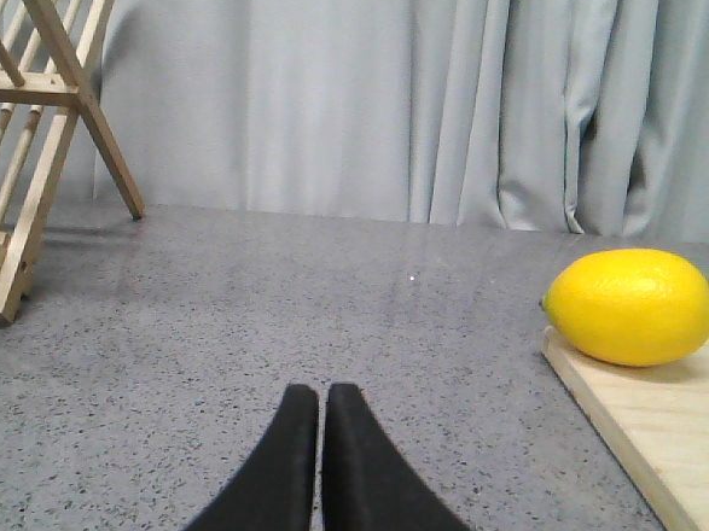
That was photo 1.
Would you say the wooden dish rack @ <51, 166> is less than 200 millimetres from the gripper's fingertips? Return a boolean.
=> False
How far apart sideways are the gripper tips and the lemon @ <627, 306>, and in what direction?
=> Right: 166 millimetres
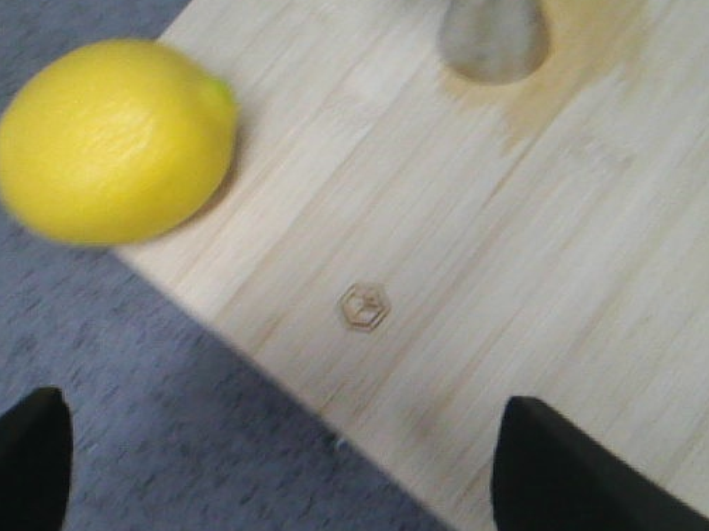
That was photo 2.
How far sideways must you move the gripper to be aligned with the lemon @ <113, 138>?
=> Left: 51 millimetres
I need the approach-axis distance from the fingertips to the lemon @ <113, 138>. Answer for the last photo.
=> Around 110 millimetres
